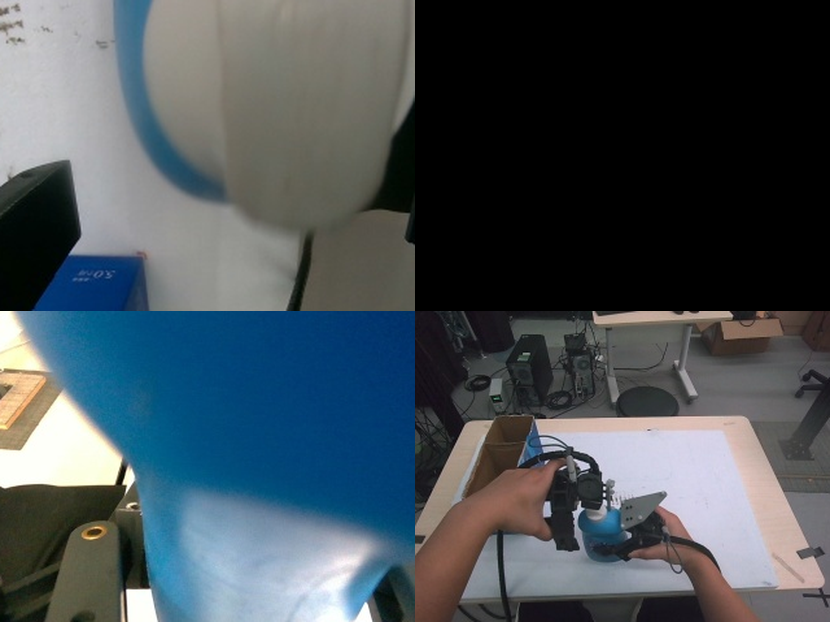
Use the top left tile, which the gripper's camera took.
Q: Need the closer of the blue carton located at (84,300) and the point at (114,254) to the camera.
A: blue carton located at (84,300)
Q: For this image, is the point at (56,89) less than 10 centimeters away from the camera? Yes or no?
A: no
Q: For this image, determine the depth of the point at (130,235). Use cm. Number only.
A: 30.5
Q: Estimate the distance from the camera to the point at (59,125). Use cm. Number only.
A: 27.8
